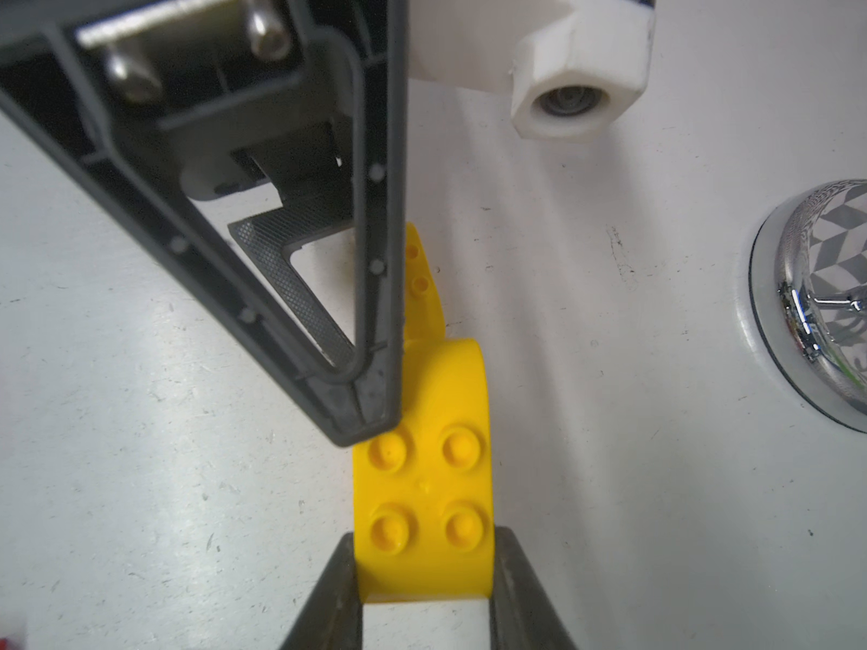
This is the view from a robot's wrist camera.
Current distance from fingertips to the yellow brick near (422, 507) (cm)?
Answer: 2.0
